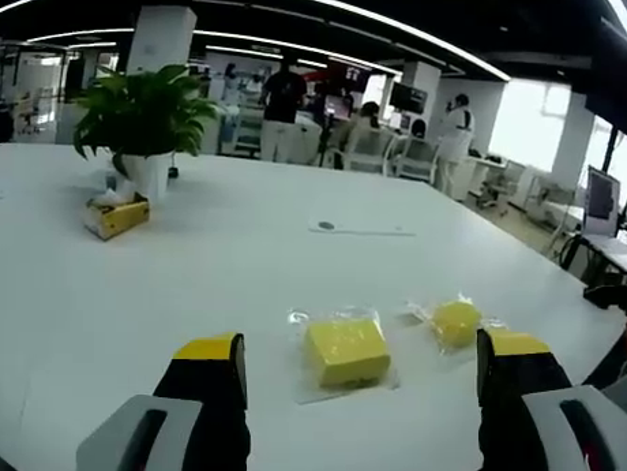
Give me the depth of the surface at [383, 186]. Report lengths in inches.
46.1 in.
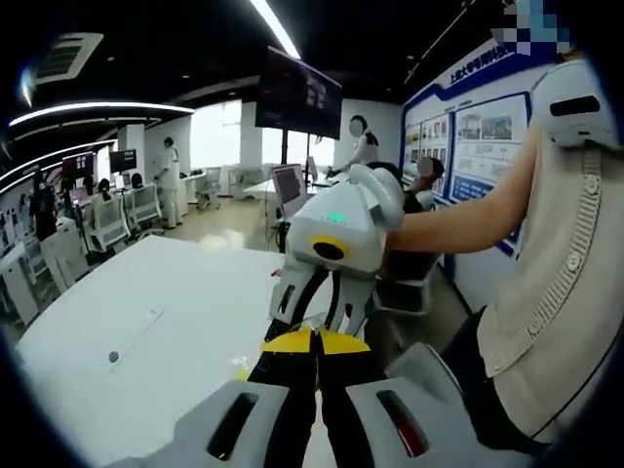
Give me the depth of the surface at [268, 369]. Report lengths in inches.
2.7 in.
